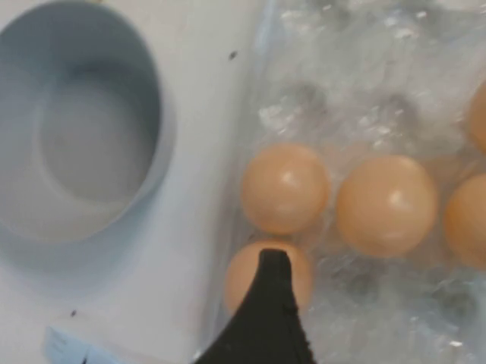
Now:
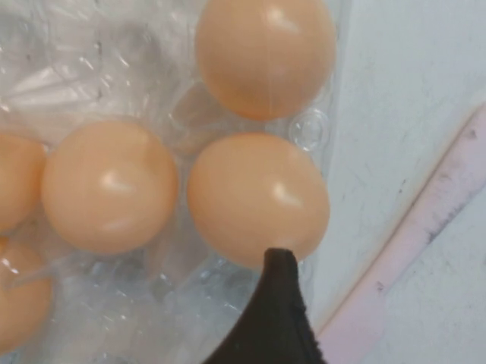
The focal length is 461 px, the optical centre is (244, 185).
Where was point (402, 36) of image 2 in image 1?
out of view
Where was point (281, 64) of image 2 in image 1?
out of view
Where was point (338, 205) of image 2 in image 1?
out of view
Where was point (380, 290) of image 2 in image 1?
out of view
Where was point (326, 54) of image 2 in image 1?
out of view
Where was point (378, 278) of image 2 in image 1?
out of view
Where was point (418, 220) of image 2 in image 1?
out of view
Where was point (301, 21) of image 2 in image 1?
out of view
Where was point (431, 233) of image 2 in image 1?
out of view
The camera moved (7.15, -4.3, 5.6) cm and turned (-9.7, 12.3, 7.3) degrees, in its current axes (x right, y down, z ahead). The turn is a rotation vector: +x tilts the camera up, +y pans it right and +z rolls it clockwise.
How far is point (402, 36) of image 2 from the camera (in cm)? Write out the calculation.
Same point in image 1: out of view, so can't triangulate
Estimated depth ≈ 17.3 cm
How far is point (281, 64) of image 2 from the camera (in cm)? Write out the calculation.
Same point in image 1: out of view, so can't triangulate
Estimated depth ≈ 12.7 cm
